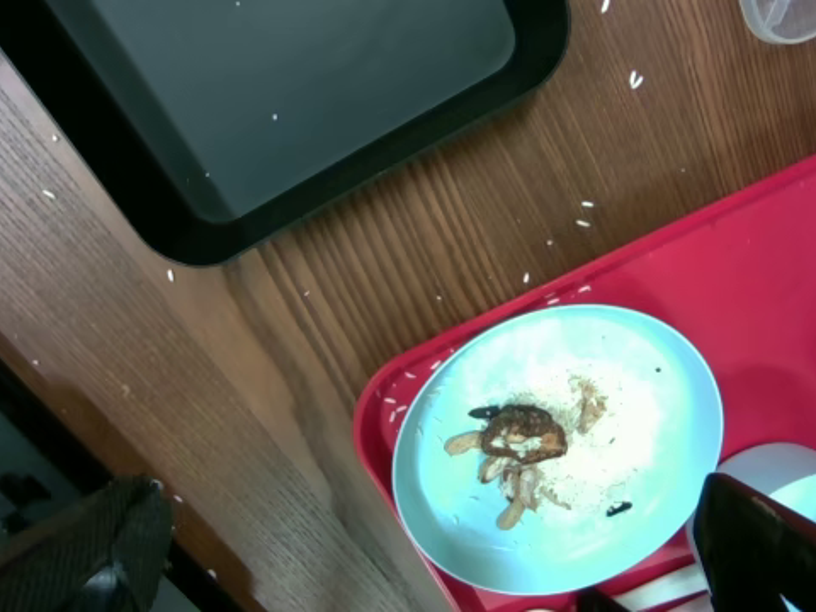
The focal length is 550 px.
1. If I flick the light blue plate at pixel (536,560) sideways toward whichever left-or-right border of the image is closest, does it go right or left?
right
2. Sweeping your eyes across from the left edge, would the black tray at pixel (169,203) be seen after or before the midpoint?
before
